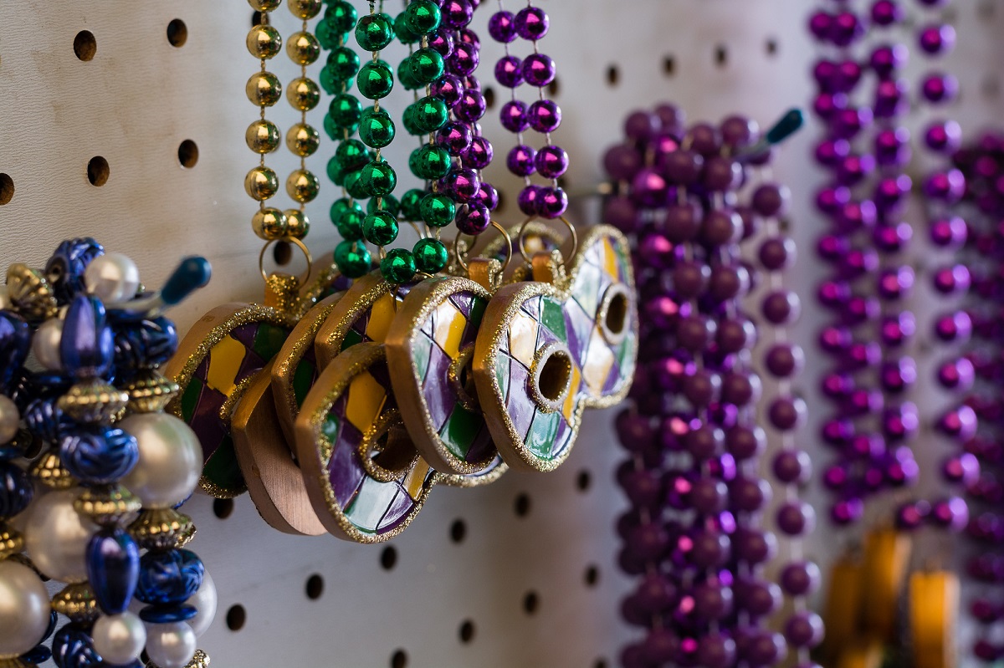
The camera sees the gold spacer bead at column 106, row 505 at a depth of 31 cm.
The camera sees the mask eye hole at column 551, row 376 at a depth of 40 cm.
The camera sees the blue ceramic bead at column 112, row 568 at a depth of 31 cm.
